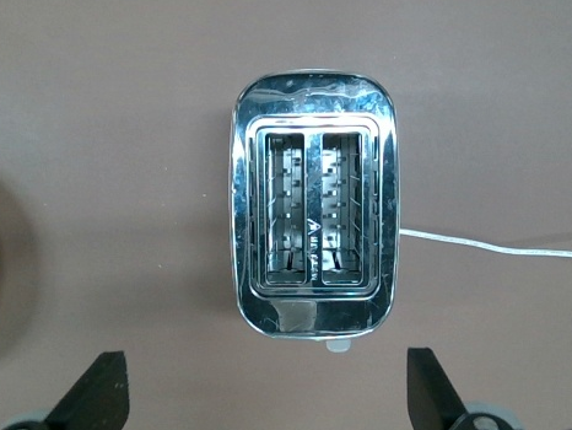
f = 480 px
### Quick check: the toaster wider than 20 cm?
no

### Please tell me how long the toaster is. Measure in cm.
I'd guess 24.6 cm.

